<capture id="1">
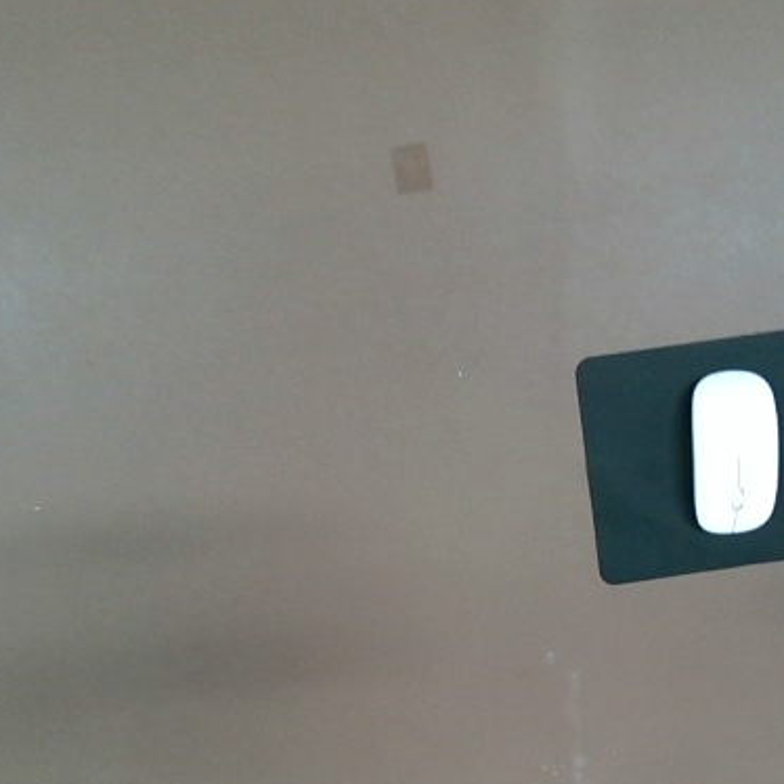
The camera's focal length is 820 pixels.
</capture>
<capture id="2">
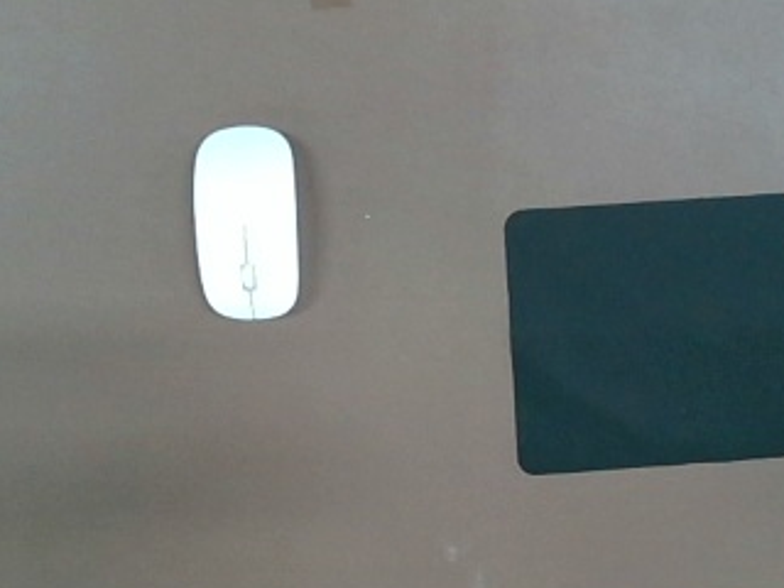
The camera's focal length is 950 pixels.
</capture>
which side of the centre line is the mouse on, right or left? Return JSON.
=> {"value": "left"}
